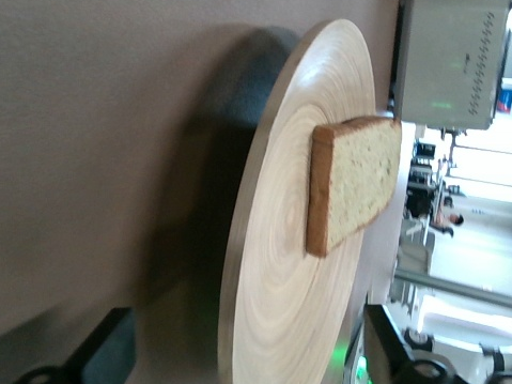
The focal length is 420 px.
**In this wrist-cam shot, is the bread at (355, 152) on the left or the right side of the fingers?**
Pretty sure it's right.

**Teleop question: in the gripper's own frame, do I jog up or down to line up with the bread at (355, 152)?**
Move up.

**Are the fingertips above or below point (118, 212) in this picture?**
The fingertips appear below point (118, 212) in the picture.

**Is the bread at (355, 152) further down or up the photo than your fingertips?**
In the photo, the bread at (355, 152) appears further up.

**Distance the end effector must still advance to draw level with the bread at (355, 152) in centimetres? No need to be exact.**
Around 18 cm forward.

